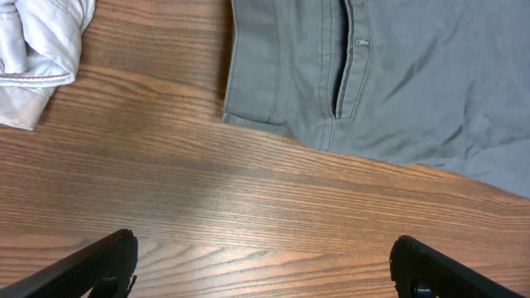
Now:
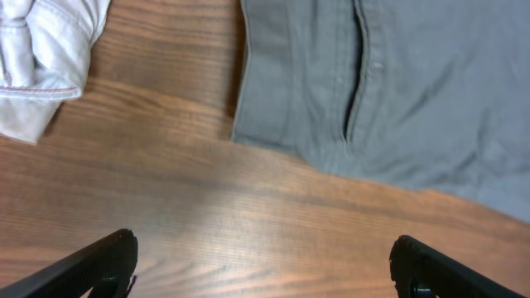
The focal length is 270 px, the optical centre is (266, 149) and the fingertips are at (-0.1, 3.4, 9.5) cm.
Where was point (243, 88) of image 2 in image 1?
[232, 67]
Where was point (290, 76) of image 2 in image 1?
[278, 54]
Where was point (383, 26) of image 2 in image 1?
[366, 3]
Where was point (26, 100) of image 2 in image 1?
[19, 87]
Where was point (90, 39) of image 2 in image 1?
[80, 25]
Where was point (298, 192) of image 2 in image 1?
[292, 172]
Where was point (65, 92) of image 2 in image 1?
[58, 78]
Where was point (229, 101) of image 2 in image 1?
[220, 84]
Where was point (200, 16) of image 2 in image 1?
[187, 1]
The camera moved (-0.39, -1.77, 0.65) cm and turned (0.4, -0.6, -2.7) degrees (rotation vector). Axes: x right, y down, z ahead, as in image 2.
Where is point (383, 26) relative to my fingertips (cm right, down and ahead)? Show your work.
Same point in image 1: (366, 3)
Lens distortion: small, but the parallax is too slight for a reliable depth
Depth ≈ 25.2 cm
Right of the camera = (x − centre x) × depth ÷ focal length = (383 − 266) × 25.2 ÷ 270 = 10.9 cm
Down from the camera = (y − centre y) × depth ÷ focal length = (26 − 149) × 25.2 ÷ 270 = -11.5 cm
Offset = (right, down, depth) − fingertips = (10.9, -11.5, 25.2) − (-0.1, 3.4, 9.5) = (11.0, -14.9, 15.7) cm
Between the fingers? no
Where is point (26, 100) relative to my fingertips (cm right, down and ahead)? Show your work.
Same point in image 1: (19, 87)
Lens distortion: small
Without the rotation = (19, 87) rotated by (-0.4, 0.6, 2.7) degrees = (28, 78)
Parallax in y = 78 − 100 = -22 px
Pixels from centre = 78 − 149 = -71 px
Depth = (focal length × move down − pixels from centre × move ahead) ÷ parallax = (270 × (-1.77) − (-71) × 0.65) ÷ (-22) = (-477.9 − (-46.15)) ÷ (-22) = -431.75 ÷ (-22) = 19.6 cm
Right of the camera ≈ -17.7 cm
Down from the camera ≈ -3.6 cm
Offset = (right, down, depth) − fingertips = (-17.7, -3.6, 19.6) − (-0.1, 3.4, 9.5) = (-17.6, -7.0, 10.1) cm
Between the fingers? no
